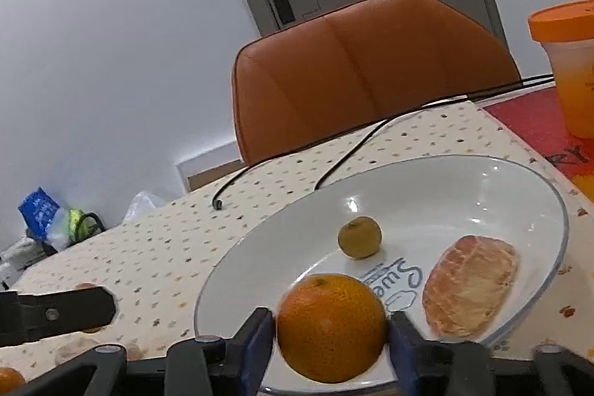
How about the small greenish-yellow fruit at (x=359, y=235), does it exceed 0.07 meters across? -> no
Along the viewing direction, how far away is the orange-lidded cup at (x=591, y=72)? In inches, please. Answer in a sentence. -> From the viewpoint of this photo, the orange-lidded cup at (x=591, y=72) is 12 inches away.
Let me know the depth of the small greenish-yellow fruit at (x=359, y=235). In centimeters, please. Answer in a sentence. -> The camera sees the small greenish-yellow fruit at (x=359, y=235) at a depth of 29 centimeters.
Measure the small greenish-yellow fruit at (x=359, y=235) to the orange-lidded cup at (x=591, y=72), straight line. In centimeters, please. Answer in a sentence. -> From the small greenish-yellow fruit at (x=359, y=235) to the orange-lidded cup at (x=591, y=72) it is 23 centimeters.
